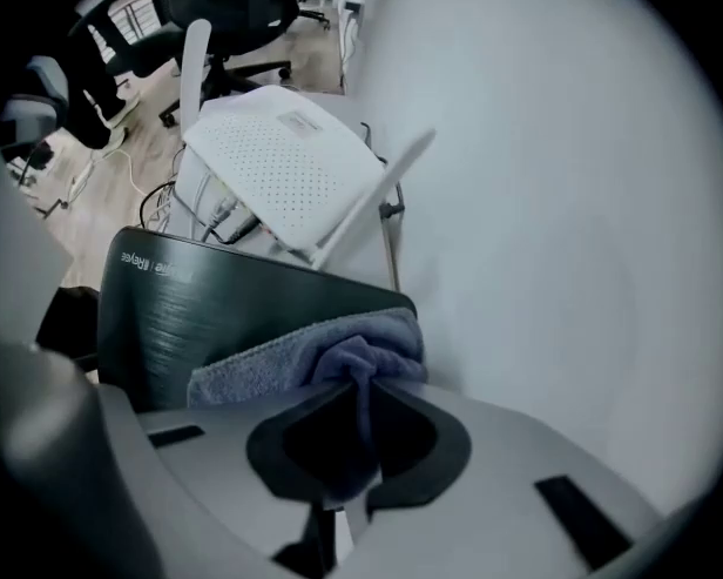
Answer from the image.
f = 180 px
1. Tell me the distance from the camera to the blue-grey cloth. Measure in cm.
11.0
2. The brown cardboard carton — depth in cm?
Not found.
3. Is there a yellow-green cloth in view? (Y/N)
N.
